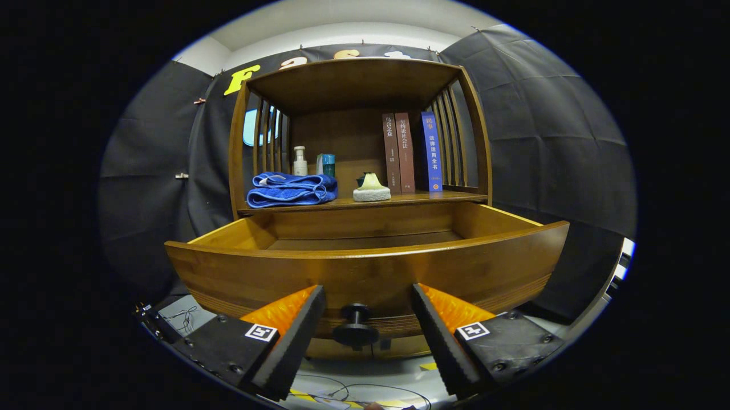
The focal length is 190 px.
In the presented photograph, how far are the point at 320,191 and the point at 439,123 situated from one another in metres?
0.452

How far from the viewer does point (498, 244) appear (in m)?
0.138

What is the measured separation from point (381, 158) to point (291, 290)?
596 millimetres

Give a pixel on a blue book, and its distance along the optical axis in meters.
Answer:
(432, 150), 0.467 meters

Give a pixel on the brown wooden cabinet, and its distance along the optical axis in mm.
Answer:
(359, 143), 632 mm

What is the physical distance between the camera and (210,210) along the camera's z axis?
36.20 inches

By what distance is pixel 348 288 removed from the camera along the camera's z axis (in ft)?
0.468

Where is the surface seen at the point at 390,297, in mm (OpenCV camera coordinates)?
(18, 84, 145)

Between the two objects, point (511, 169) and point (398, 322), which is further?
point (511, 169)

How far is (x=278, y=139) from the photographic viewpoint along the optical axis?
52.1 cm

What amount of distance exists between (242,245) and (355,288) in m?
0.297

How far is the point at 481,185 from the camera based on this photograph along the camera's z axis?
1.130ft

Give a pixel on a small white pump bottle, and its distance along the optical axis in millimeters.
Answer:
[300, 161], 523 millimeters

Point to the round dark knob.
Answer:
(355,325)

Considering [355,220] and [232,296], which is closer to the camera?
[232,296]

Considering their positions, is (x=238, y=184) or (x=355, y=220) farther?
(x=355, y=220)

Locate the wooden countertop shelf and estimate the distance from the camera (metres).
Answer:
(410, 198), 0.351 metres

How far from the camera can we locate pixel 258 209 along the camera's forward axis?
1.074 feet

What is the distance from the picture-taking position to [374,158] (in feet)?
2.110

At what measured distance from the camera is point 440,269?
0.141m

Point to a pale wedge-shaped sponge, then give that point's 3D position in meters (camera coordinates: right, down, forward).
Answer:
[371, 188], at (0.004, -0.052, 0.349)

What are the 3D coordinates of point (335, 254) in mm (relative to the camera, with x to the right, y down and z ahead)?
(-27, 37, 140)

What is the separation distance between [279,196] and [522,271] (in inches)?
16.21
